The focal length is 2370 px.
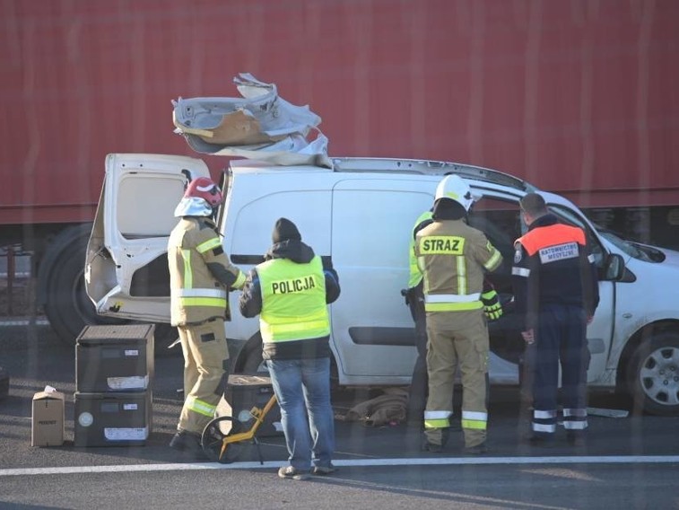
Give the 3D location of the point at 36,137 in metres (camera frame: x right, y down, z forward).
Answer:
(-2.98, -1.15, 23.23)

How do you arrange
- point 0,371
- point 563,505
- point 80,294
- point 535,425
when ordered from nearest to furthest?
point 563,505, point 535,425, point 0,371, point 80,294

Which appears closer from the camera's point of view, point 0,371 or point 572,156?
point 0,371

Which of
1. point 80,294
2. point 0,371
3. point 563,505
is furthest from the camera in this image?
point 80,294

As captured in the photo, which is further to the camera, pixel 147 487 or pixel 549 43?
pixel 549 43

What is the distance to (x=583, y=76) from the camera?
2352 centimetres

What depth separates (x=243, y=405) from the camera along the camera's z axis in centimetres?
1582

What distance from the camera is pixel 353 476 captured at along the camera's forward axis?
47.1ft

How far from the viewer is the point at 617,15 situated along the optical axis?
2354 cm

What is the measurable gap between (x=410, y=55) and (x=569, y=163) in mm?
1910

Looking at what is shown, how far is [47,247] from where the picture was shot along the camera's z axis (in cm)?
2375

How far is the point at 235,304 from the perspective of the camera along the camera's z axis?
1696cm

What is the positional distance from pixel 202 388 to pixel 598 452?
8.49ft

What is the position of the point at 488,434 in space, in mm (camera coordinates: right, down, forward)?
(1029, 1236, 16367)

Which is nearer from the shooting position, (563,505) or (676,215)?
(563,505)

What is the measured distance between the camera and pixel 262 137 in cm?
1757

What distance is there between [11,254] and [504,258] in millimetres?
8793

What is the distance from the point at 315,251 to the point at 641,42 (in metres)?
7.82

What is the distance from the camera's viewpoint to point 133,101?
23377mm

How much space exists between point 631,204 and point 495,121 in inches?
63.7

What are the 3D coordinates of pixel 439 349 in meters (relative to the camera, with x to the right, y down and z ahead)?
(0.65, 0.61, 15.33)

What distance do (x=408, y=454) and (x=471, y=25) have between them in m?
8.97

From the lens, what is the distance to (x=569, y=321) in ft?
51.4
